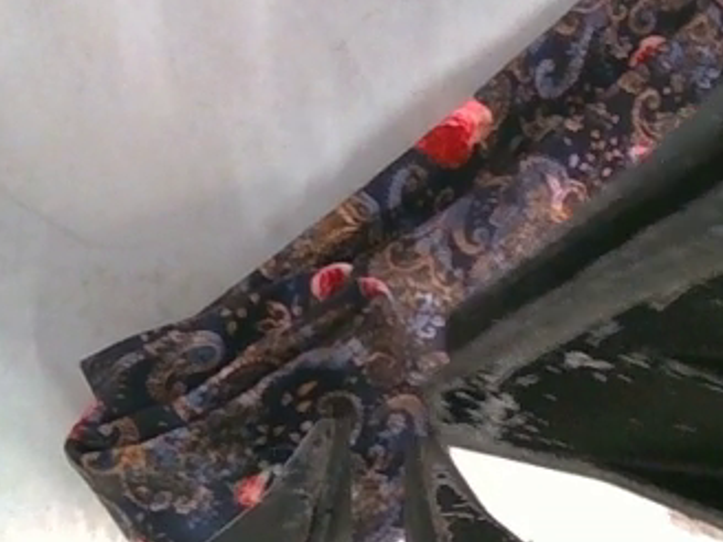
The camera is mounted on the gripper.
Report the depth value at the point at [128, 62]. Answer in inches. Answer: Close to 6 inches.
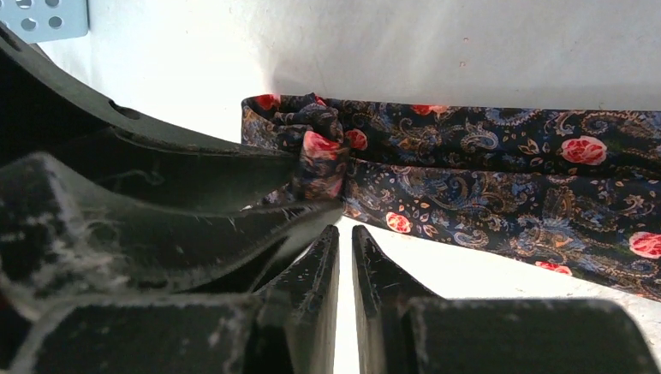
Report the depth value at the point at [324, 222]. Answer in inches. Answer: Close to 6 inches.
